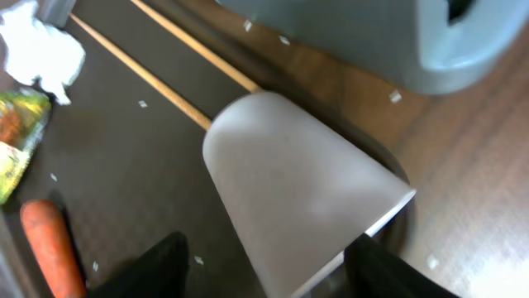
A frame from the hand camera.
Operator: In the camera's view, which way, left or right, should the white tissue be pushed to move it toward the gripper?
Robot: right
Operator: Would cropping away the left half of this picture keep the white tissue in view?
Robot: no
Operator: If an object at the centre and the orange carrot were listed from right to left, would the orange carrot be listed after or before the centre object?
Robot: after
